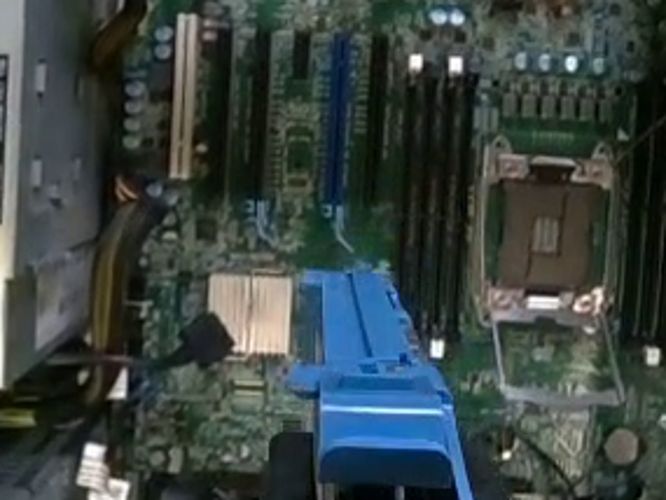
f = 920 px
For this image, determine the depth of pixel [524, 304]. About 19.8 inches from the camera.
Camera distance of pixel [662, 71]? Depth: 19.6 inches.
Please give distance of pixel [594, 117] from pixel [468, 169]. It comes to 2.9 inches.
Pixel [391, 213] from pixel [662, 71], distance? 6.5 inches or so.
